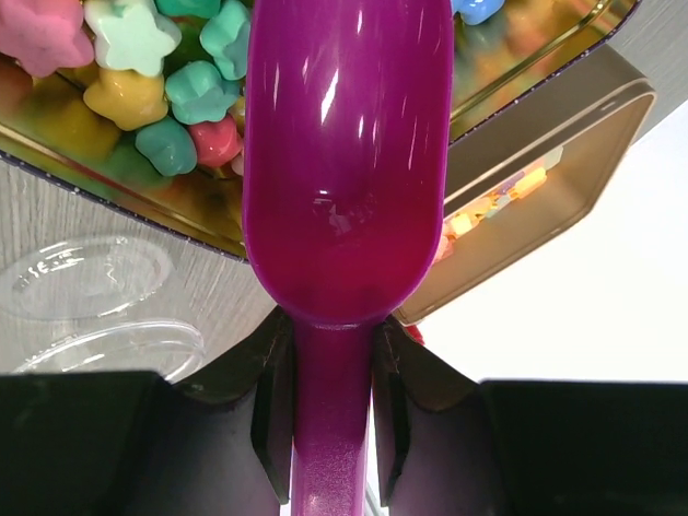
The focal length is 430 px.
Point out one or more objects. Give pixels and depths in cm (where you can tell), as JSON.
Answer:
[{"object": "purple scoop", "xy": [344, 160], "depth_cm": 10.4}, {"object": "tin", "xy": [91, 172]}]

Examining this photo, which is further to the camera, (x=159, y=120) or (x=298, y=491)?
(x=159, y=120)

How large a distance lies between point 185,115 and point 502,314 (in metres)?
0.53

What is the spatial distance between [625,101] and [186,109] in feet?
0.65

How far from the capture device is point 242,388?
0.234 ft

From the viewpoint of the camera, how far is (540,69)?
17.2 centimetres

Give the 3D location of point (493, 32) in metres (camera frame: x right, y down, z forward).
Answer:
(0.061, -0.091, 0.171)

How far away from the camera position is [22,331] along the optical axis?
225mm

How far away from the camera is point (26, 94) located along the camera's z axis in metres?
0.12

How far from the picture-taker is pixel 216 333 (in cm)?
34.7

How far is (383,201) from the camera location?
109mm

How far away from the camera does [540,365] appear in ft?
1.79

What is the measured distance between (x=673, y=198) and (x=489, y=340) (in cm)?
27.6

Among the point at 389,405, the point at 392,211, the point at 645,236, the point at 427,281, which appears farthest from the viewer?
the point at 645,236

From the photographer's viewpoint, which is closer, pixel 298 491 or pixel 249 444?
pixel 249 444

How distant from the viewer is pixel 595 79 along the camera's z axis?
205 mm

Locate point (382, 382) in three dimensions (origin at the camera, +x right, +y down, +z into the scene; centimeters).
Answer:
(0.9, 3.0, 10.3)

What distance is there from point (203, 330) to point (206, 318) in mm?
20
